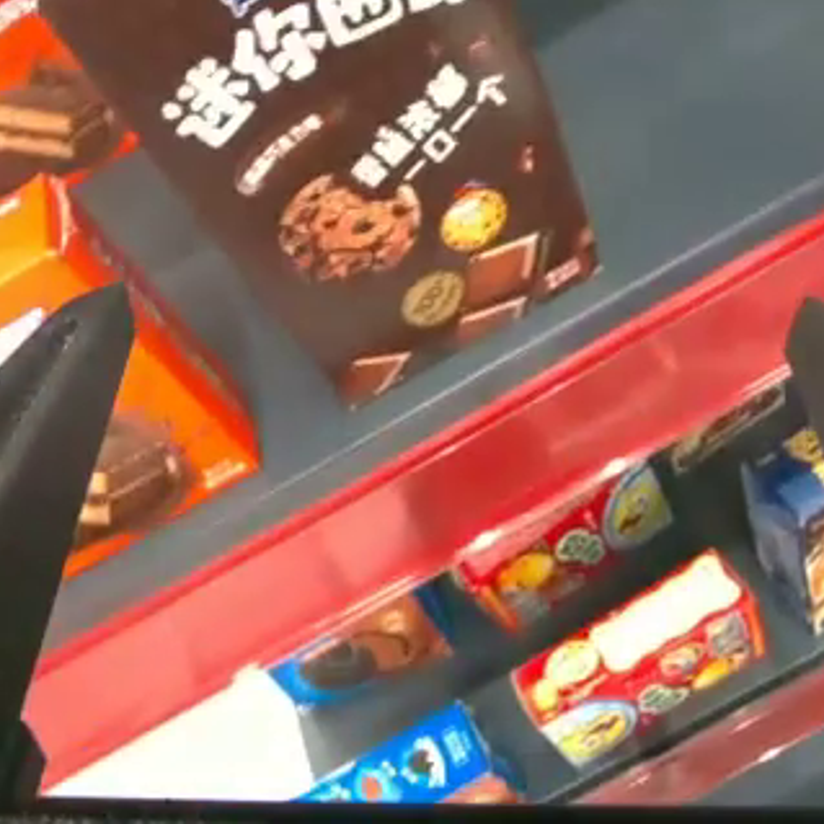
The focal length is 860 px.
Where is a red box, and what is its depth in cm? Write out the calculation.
Position in the image: (659, 652)
Opposite edges: (538, 725), (749, 595)
Size in pixels = sqrt((749 - 538)**2 + (725 - 595)**2) = 248 px
Actual size ~ 13.9 cm
Distance = focal length * actual size / size in pixels = 860 * 13.9 / 248 = 48.2 cm
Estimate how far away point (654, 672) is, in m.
0.485
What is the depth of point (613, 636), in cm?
48.7
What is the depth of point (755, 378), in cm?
23.9
